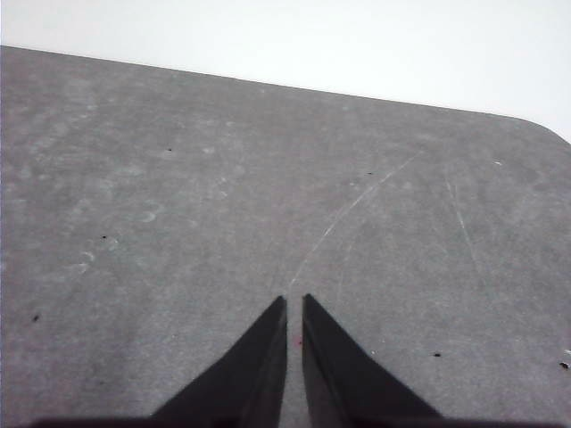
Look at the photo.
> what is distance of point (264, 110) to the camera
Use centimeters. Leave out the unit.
58.3
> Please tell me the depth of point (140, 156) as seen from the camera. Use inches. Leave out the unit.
16.4
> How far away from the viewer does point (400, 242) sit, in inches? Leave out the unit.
14.3
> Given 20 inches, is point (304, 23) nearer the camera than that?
no
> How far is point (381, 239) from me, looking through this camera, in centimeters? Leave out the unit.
36.3
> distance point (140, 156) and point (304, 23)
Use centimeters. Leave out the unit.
37.4
